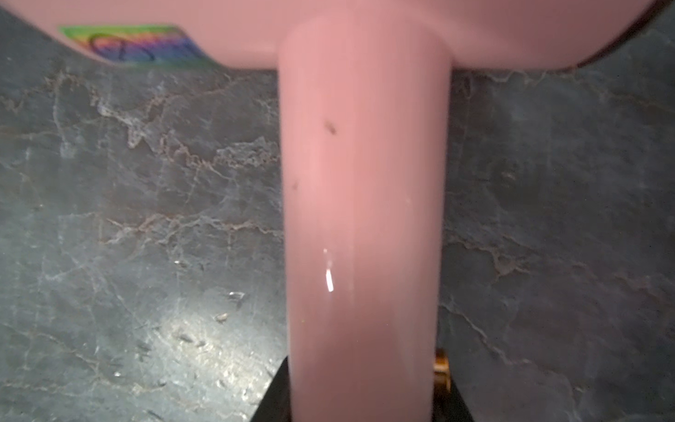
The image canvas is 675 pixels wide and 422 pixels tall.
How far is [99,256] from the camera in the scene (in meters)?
0.11

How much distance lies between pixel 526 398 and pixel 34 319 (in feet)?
0.56

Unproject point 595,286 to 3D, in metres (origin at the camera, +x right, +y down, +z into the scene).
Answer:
(0.078, 0.021, 0.090)

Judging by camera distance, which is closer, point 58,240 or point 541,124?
point 541,124

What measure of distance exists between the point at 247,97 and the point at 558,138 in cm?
9.6

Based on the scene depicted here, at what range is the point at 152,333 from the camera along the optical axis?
4.39 inches

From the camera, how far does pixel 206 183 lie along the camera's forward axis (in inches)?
4.10

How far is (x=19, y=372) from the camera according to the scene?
12.0cm

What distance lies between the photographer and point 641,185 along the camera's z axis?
0.281ft

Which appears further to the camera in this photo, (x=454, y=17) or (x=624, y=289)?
(x=624, y=289)

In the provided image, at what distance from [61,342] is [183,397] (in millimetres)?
48

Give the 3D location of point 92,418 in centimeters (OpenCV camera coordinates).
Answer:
(-8.7, 6.9, 11.8)

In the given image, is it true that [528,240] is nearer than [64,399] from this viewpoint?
Yes

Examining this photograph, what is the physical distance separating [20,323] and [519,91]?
185 mm

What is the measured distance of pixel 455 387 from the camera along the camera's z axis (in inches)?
2.73

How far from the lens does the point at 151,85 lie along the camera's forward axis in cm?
10.4

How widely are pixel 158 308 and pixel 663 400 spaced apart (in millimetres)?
163

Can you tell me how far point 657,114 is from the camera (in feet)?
0.27

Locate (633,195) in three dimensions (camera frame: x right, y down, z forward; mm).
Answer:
(87, -4, 86)

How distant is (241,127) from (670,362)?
0.485 feet

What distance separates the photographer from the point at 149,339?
0.11 metres

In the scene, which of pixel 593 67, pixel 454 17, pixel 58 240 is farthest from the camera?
pixel 58 240

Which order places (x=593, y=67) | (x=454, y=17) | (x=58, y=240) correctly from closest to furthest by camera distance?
(x=454, y=17), (x=593, y=67), (x=58, y=240)
